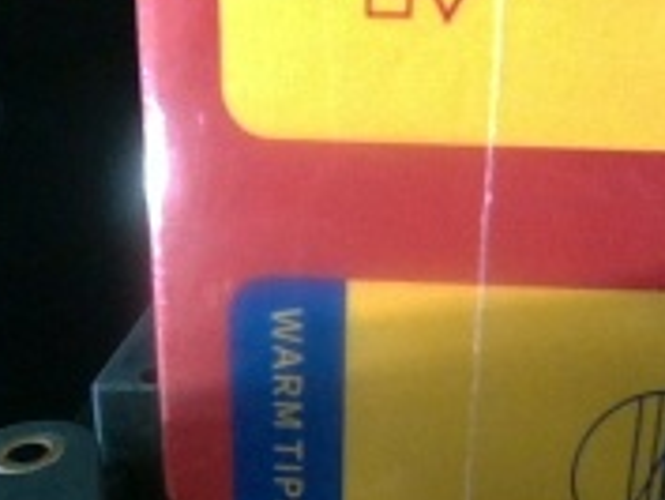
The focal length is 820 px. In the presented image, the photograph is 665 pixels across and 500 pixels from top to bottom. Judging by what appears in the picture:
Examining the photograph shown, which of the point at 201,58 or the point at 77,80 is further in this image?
the point at 77,80

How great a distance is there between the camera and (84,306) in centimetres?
87.0

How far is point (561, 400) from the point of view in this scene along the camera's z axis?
0.214 feet

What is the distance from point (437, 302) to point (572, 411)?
15 mm

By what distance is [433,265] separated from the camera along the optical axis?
0.06 meters

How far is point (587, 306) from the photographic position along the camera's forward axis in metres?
0.06

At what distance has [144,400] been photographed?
78mm

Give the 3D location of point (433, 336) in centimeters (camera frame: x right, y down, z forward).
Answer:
(0.8, 0.7, 6.5)

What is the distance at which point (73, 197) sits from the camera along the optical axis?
33.05 inches

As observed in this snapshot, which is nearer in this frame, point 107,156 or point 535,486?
point 535,486

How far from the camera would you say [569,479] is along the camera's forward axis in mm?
67

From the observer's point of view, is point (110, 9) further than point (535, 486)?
Yes

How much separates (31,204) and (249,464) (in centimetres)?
80.9

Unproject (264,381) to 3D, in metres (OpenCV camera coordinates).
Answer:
(-0.005, 0.011, 0.068)

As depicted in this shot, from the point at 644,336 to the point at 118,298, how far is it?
85.9 cm

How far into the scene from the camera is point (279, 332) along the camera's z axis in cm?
6.6

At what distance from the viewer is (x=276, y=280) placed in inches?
2.54

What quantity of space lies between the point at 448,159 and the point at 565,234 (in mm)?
11

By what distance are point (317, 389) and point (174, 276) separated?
0.048 ft

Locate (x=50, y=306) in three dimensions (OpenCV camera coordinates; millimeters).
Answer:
(-288, 59, 856)
